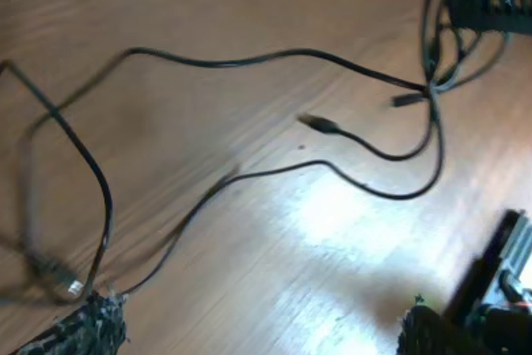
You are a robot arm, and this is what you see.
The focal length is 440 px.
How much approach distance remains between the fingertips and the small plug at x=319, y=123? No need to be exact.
approx. 33 cm
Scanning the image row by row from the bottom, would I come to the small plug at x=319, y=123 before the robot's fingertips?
no
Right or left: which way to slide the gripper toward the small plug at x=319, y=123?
right
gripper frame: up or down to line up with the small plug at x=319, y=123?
down
